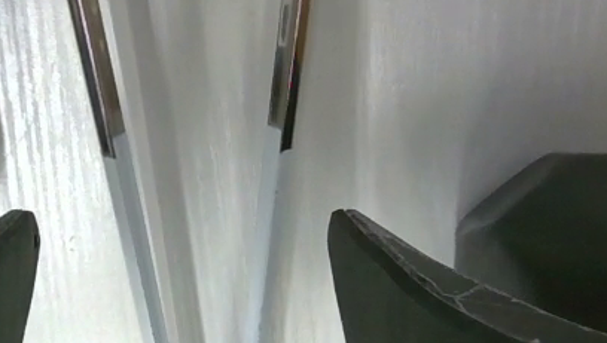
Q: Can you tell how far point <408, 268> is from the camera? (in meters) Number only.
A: 0.110
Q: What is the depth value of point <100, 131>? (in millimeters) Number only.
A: 177
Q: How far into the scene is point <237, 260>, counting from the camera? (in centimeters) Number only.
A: 19.5
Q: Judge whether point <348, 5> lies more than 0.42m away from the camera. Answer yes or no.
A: no
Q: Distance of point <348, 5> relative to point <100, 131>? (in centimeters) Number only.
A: 7.7
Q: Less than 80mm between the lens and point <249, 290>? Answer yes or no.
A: no
